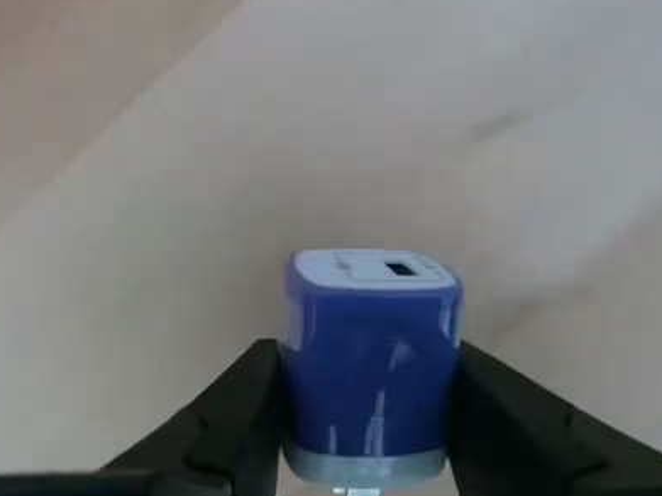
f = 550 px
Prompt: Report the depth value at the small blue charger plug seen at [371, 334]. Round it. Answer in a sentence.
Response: The scene depth at the small blue charger plug seen at [371, 334] is 8 centimetres.

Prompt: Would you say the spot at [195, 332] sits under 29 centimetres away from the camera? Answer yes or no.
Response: yes

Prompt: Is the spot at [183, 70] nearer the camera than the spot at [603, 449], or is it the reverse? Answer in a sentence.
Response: Checking the spot at [183, 70] against the spot at [603, 449], the one with less depth is the spot at [603, 449].

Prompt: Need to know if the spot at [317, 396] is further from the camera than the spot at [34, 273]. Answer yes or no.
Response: no

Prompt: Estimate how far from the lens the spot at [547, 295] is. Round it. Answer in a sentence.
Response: Seen from the camera, the spot at [547, 295] lies at a depth of 12 centimetres.

